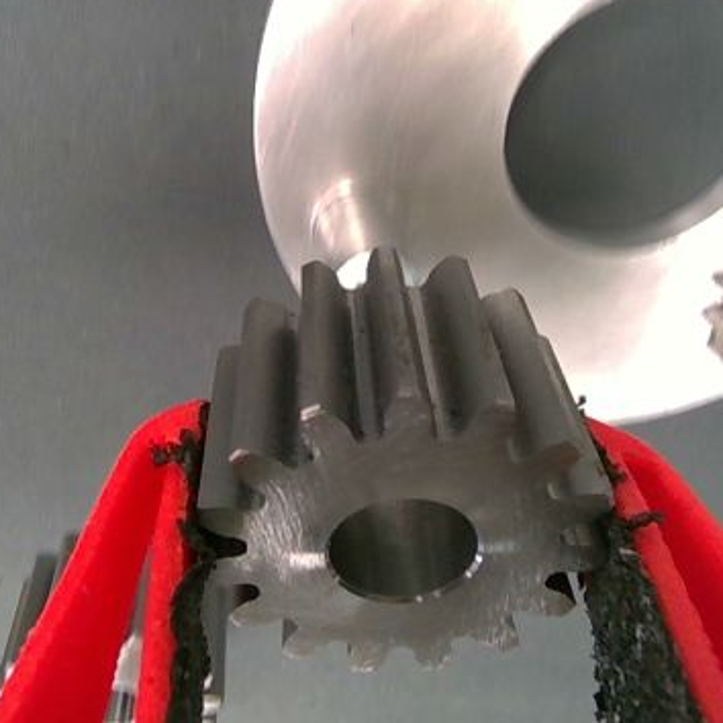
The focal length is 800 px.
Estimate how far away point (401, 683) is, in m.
0.24
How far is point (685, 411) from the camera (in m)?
0.19
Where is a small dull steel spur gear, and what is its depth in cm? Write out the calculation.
Position in the image: (409, 485)
Edges: (199, 506), (578, 414)
Apparent span = √((578 - 199)² + (506 - 414)²) = 390 px
Actual span ≈ 3.6 cm
Distance from the camera = focal length × actual span / apparent span = 800 × 3.6 / 390 = 7.4 cm
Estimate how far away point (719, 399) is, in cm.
18.8
